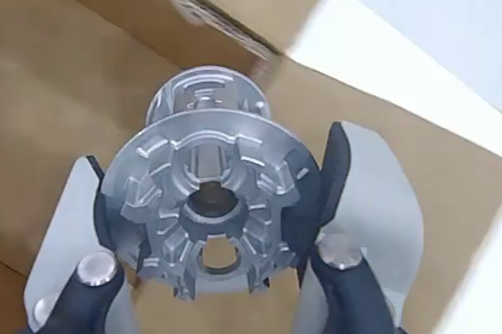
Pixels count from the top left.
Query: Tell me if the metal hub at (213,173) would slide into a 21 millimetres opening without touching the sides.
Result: No
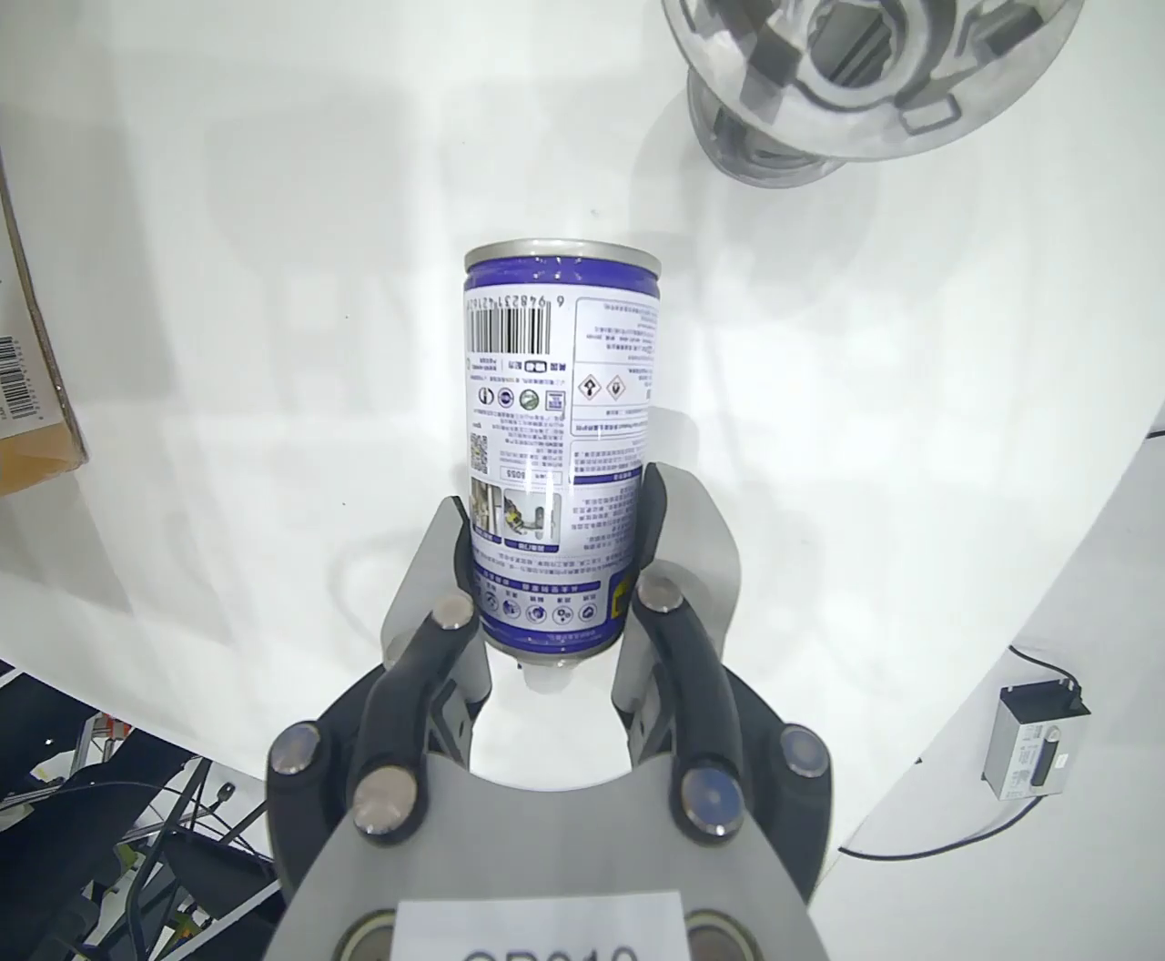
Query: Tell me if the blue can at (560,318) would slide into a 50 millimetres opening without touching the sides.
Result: Yes
